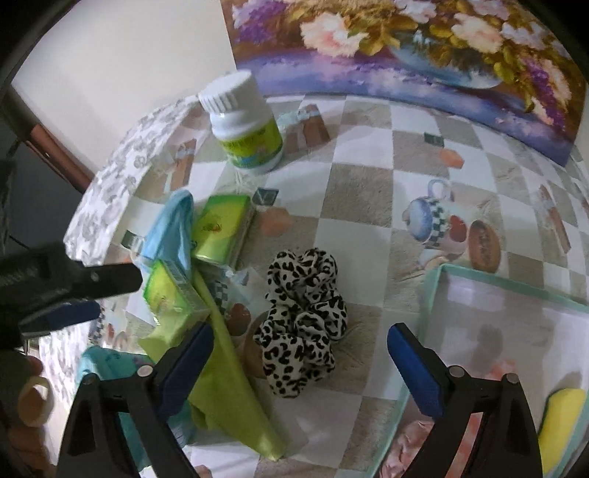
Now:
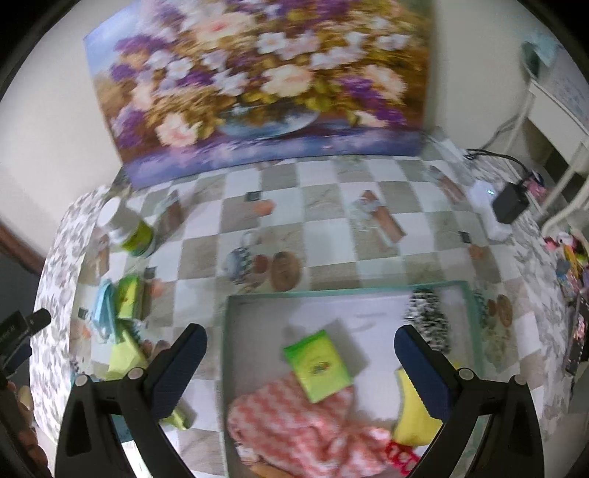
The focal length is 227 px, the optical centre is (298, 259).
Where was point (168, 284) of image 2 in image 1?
[301, 220]
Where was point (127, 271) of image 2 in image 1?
[220, 189]
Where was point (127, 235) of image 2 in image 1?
[249, 127]
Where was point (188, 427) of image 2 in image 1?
[284, 456]
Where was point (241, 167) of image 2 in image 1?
[405, 104]
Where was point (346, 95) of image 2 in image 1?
[528, 77]
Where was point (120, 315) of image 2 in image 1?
[199, 252]
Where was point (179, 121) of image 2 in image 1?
[337, 25]
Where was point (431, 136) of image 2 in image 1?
[571, 153]
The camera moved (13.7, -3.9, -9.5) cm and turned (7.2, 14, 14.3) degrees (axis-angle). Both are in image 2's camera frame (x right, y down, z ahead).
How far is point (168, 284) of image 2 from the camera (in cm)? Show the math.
Match in image 1: (301, 220)
Lens distortion: too large to triangulate
Estimated depth ≈ 28.7 cm
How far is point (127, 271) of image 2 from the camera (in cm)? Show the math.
Match in image 1: (220, 189)
Lens distortion: too large to triangulate
Estimated depth ≈ 30.1 cm
